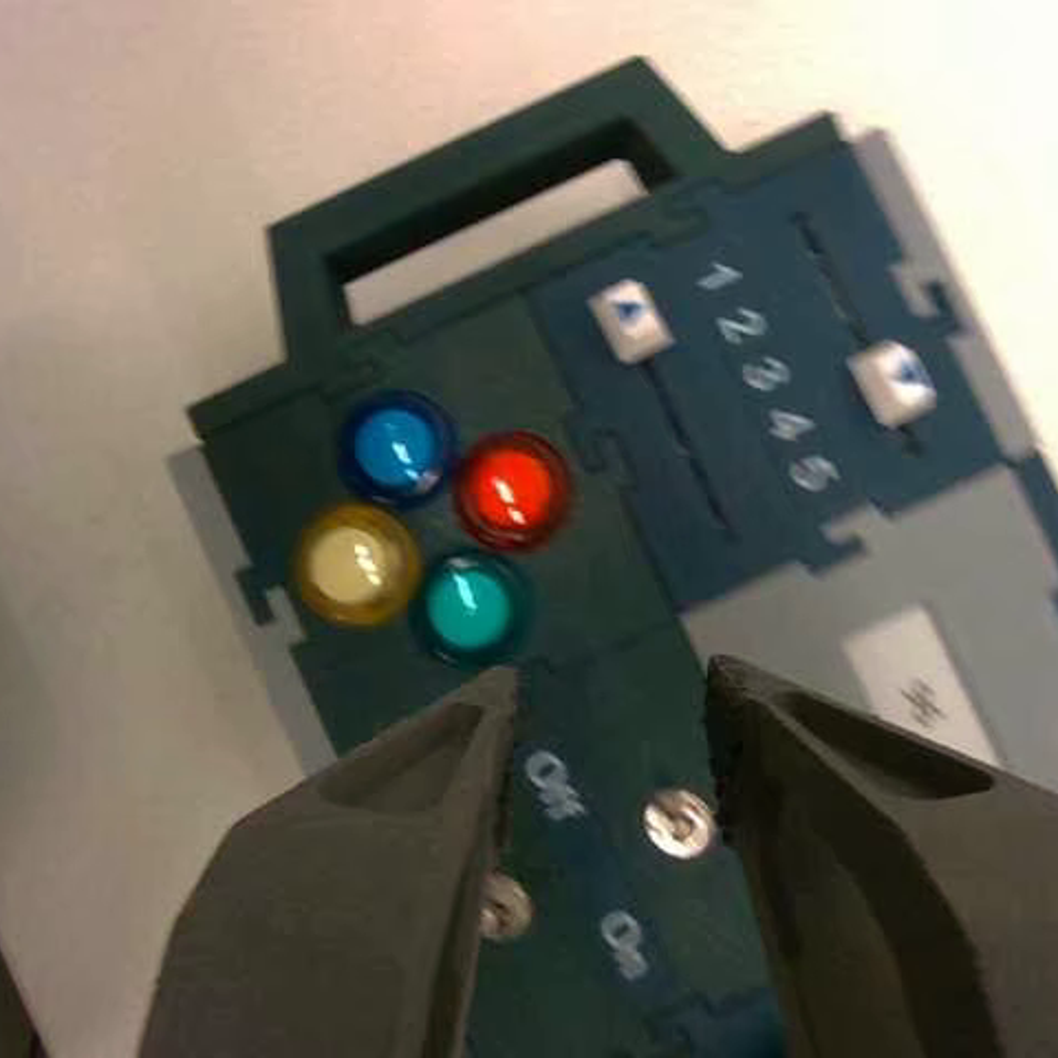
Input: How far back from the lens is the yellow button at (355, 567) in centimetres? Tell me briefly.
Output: 24.9 cm or so.
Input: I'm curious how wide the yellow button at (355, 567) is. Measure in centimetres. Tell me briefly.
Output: My estimate is 3.3 cm.
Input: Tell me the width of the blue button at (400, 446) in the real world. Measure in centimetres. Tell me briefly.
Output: It's about 3.1 cm across.
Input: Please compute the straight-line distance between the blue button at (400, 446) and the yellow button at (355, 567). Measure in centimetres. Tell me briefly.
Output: Around 3.4 cm, point to point.
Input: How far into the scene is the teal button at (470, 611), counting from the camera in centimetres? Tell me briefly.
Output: It's about 24.8 cm away.
